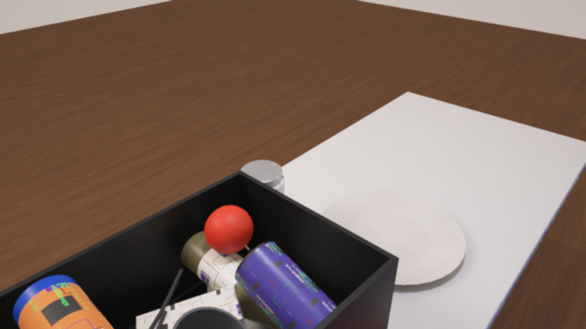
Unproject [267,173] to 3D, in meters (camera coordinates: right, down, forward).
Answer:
(-0.042, 0.015, 0.776)

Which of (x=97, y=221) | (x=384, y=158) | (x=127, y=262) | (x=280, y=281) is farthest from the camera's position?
(x=97, y=221)

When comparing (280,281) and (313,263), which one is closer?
(280,281)

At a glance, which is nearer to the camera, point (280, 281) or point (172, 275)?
point (280, 281)

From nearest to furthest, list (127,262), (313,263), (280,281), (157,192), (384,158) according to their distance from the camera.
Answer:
(280,281), (127,262), (313,263), (384,158), (157,192)

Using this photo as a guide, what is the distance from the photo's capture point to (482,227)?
2.930ft

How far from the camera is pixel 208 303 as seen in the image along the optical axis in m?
0.56

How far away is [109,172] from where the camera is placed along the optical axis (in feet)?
7.18

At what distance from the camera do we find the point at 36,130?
8.390 ft

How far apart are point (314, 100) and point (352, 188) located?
6.457 feet

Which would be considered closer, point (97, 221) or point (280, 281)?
point (280, 281)

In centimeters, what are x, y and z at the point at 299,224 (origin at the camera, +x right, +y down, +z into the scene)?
(1.0, 8.8, 67.8)

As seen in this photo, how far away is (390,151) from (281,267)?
677 mm

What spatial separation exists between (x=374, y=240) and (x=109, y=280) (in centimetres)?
46.1

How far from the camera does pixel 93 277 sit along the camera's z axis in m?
0.60

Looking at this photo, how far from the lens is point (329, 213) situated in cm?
90.1

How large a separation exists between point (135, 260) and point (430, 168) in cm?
70.7

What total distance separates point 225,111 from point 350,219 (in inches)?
78.19

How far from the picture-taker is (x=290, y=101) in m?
2.91

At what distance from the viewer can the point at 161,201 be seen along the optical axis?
1.99 meters

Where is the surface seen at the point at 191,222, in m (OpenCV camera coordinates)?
(-0.154, 0.089, 0.699)

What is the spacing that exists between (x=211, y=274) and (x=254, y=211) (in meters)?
0.15

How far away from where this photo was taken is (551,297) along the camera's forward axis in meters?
1.53
